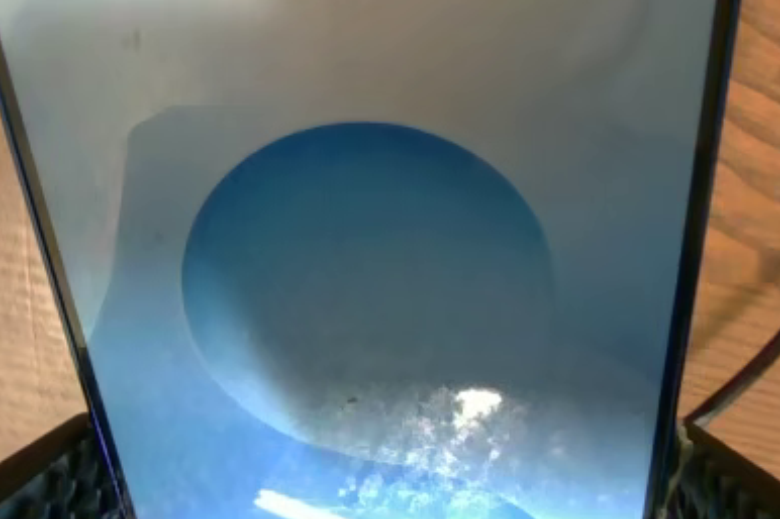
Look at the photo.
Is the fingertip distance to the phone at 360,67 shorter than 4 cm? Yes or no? no
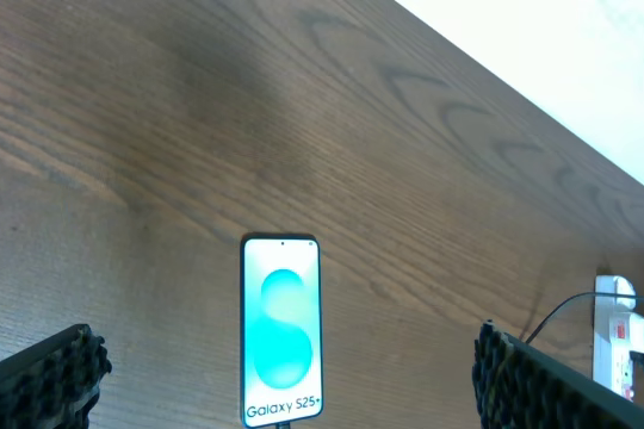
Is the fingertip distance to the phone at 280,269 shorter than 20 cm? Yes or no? no
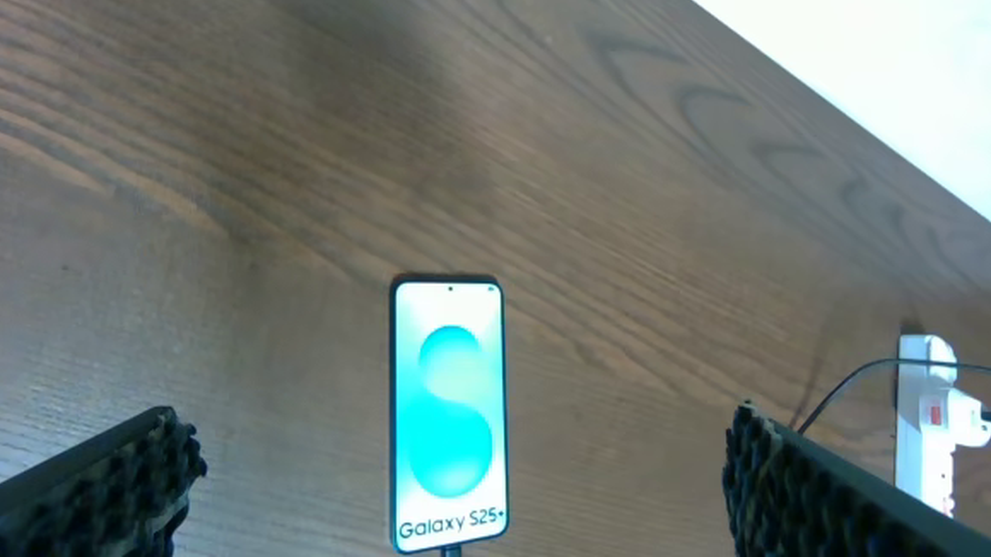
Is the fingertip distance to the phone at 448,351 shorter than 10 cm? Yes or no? no
